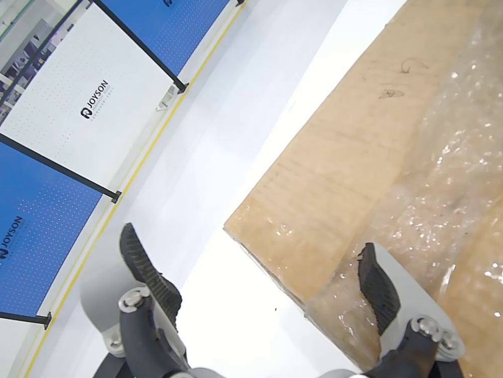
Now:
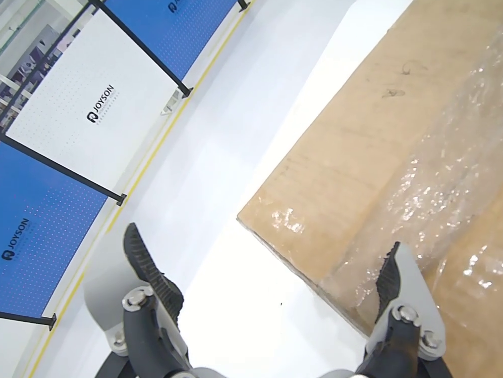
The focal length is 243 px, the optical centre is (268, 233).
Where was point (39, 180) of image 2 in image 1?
[32, 177]
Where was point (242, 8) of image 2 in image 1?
[239, 2]
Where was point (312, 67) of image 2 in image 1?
[309, 64]
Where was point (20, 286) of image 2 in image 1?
[14, 284]
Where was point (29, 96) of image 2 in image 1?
[22, 91]
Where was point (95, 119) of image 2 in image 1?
[88, 115]
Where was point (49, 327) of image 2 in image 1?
[44, 326]
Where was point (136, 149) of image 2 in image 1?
[131, 146]
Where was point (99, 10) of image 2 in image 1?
[92, 4]
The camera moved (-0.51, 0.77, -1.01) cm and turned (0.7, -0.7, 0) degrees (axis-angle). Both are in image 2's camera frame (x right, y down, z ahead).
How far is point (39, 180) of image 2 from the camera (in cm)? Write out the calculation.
Same point in image 1: (32, 177)
Lens distortion: too large to triangulate
Depth by eye ~ 198.2 cm
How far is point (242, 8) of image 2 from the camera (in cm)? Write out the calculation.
Same point in image 1: (239, 2)
Lens distortion: too large to triangulate
Depth by eye ~ 279.3 cm
